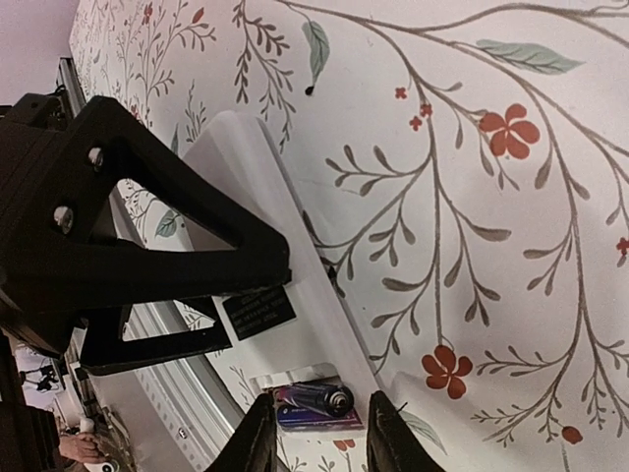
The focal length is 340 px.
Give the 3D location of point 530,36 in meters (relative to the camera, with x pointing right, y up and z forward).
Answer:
(0.056, 0.052, 0.065)

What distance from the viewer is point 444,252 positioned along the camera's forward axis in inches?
3.59

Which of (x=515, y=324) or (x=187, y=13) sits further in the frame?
(x=187, y=13)

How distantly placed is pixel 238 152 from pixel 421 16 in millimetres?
77

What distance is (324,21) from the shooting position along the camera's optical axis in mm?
103

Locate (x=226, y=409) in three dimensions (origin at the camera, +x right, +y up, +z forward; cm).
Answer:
(-5.7, -11.3, 19.1)

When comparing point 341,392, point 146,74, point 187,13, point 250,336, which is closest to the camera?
point 341,392

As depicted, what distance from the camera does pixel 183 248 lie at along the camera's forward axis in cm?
18.0

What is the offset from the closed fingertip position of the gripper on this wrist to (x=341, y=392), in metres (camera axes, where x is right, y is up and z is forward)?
(0.007, 0.000, 0.008)

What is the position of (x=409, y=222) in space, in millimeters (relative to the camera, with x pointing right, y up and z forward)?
(28, 3, 97)

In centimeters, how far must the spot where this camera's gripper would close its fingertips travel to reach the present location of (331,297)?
3.5

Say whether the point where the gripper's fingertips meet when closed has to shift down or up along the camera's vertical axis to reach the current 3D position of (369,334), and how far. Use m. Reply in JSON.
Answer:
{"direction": "up", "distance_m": 0.018}

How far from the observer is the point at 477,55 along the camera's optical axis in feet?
0.248

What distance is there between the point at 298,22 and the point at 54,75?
620 mm

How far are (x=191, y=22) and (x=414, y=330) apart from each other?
0.187m

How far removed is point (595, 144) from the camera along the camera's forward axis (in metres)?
0.061

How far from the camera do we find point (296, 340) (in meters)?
0.109

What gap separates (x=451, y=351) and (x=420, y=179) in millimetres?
53

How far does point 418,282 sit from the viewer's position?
0.098 m

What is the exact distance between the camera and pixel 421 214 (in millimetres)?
94

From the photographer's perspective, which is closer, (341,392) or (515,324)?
(515,324)

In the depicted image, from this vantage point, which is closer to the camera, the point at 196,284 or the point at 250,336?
the point at 196,284

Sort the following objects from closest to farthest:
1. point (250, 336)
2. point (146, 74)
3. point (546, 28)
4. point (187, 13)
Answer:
point (546, 28) → point (250, 336) → point (187, 13) → point (146, 74)

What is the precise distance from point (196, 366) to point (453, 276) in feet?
0.595

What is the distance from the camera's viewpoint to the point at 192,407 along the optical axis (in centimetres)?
21.4

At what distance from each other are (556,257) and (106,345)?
0.525 ft

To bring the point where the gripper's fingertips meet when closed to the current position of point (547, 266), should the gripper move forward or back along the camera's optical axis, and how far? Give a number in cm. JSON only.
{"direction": "back", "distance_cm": 2.0}
